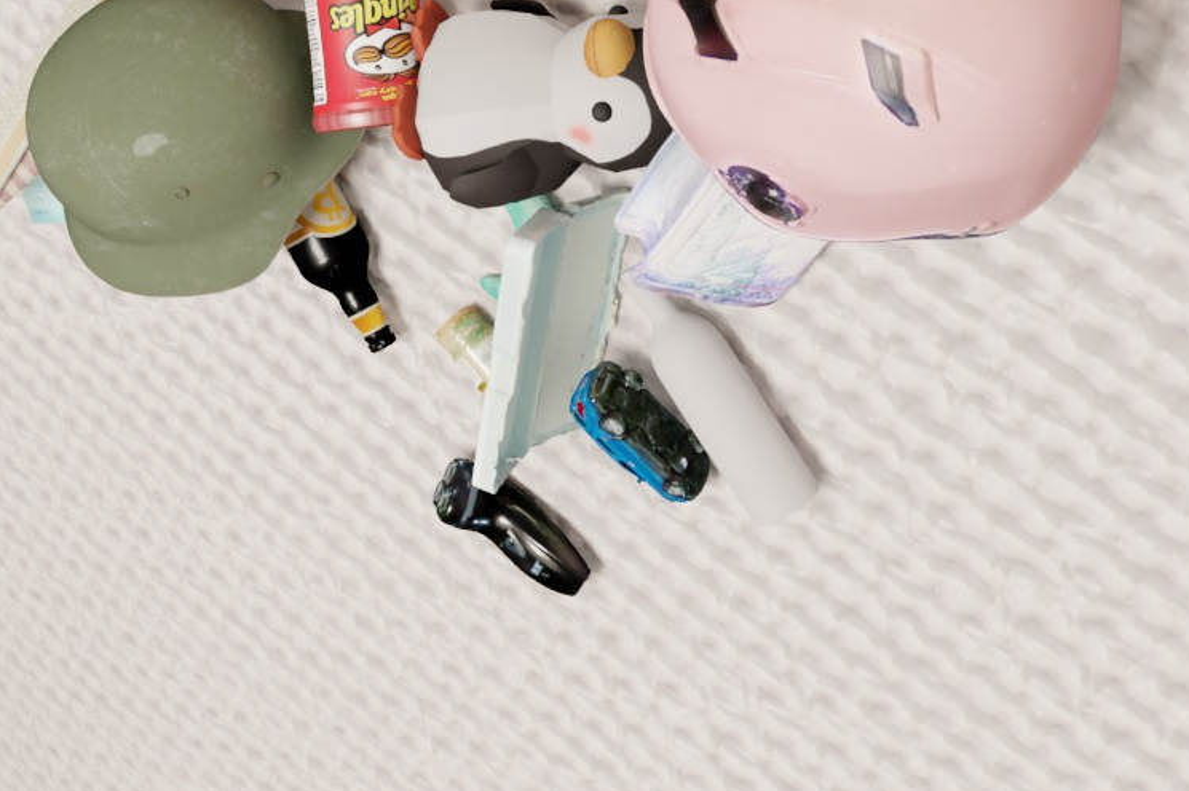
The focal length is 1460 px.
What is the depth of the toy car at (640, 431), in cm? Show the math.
Opposite edges: (584, 374), (700, 492)
True span across the view ≈ 11.7 cm
Apparent span = √((700 - 584)² + (492 - 374)²) = 165 px
Depth = focal length · true span / apparent span = 1460 · 11.7 / 165 = 103.5 cm
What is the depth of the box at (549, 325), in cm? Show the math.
Opposite edges: (535, 216), (497, 490)
True span across the view ≈ 19.1 cm
Apparent span = √((535 - 497)² + (490 - 216)²) = 277 px
Depth = focal length · true span / apparent span = 1460 · 19.1 / 277 = 100.7 cm
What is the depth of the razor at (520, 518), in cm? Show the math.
Opposite edges: (441, 478), (590, 572)
True span across the view ≈ 13.7 cm
Apparent span = √((590 - 441)² + (572 - 478)²) = 176 px
Depth = focal length · true span / apparent span = 1460 · 13.7 / 176 = 113.6 cm
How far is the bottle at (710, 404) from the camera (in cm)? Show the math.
Opposite edges: (634, 284), (785, 519)
True span across the view ≈ 19.2 cm
Apparent span = √((785 - 634)² + (519 - 284)²) = 279 px
Depth = focal length · true span / apparent span = 1460 · 19.2 / 279 = 100.5 cm
